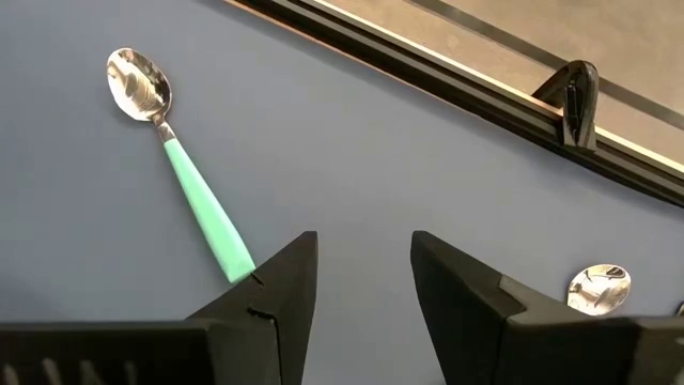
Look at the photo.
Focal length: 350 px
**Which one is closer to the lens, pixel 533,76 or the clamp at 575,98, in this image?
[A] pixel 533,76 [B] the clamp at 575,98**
[B]

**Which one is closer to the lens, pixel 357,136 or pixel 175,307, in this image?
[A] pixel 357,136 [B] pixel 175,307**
[B]

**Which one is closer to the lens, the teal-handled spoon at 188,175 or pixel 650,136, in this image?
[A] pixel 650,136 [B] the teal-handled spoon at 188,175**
[B]

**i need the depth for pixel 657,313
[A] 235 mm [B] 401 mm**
[A]

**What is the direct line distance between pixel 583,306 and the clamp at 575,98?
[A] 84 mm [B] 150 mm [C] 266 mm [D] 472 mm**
[B]

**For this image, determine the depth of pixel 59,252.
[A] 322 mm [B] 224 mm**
[B]

